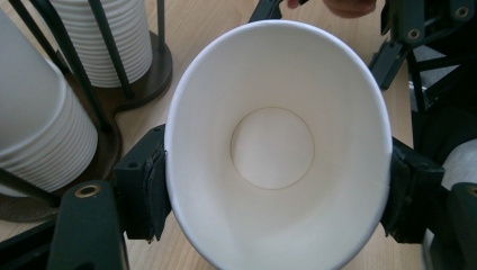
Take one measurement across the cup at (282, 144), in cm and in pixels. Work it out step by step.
True size ≈ 7.2 cm
Edges: (164, 144), (390, 144)
Apparent size = 390 − 164 = 226 px
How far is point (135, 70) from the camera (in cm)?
22.0
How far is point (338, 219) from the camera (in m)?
0.08
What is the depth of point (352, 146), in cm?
9.0
